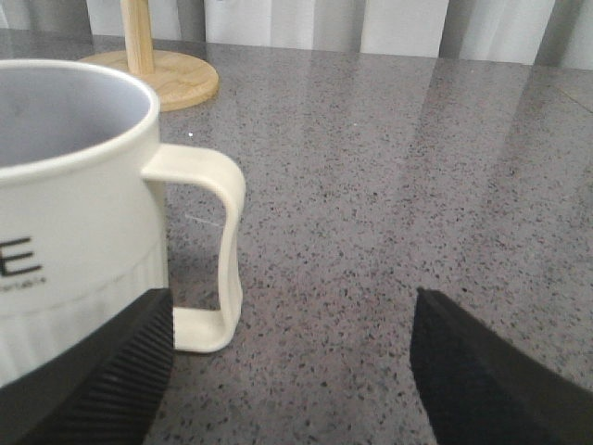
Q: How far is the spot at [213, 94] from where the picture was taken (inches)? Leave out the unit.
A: 16.0
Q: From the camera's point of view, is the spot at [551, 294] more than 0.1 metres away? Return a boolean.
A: true
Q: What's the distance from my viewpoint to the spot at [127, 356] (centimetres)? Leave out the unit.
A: 8.5
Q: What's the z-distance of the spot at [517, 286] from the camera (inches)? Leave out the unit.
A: 9.0
